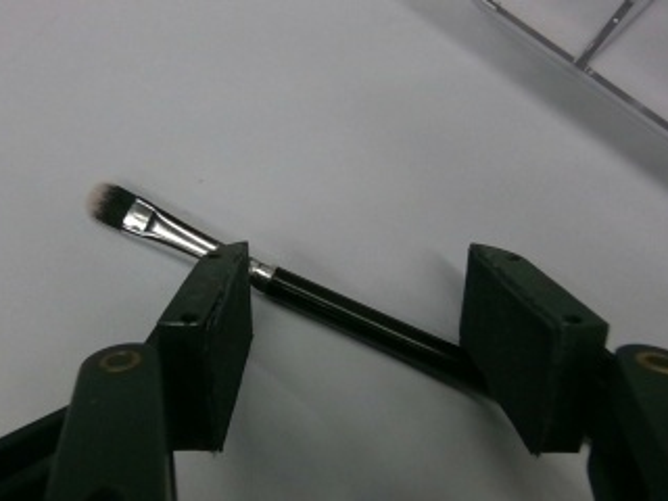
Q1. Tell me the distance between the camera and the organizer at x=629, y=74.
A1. 12.8 centimeters.

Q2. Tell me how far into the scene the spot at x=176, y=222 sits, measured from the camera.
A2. 11.4 centimeters.

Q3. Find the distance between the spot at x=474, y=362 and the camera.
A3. 9.8 centimeters.

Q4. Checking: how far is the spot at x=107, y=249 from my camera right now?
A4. 11.2 centimeters.

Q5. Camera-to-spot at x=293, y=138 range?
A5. 12.3 centimeters.

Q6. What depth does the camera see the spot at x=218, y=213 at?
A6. 11.6 centimeters.

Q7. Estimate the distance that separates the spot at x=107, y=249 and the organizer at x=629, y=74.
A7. 14.8 centimeters.

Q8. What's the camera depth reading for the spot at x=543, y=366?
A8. 6.8 centimeters.

